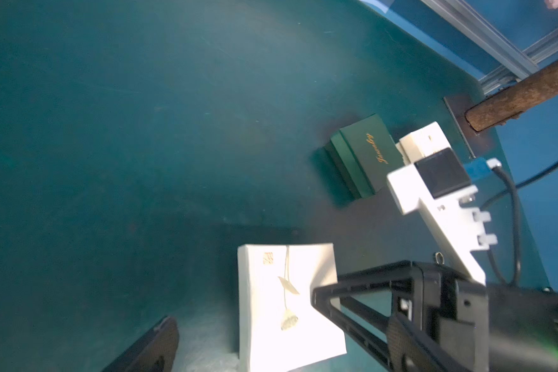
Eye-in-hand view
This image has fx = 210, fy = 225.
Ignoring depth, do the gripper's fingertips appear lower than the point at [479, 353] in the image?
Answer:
No.
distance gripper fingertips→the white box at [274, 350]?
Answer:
Roughly 85 mm.
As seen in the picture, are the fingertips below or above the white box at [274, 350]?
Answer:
Above.
